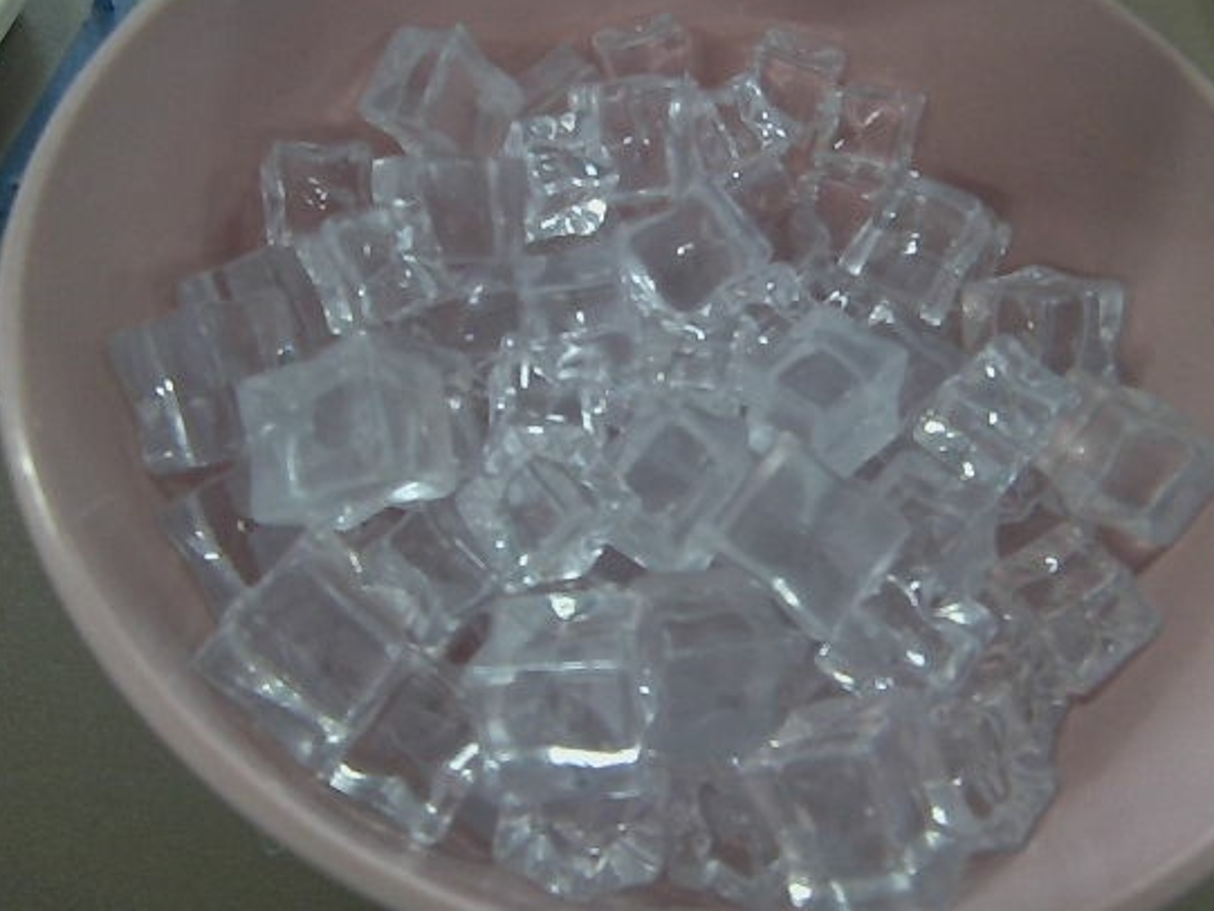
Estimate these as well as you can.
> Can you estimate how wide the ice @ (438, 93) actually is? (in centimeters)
3
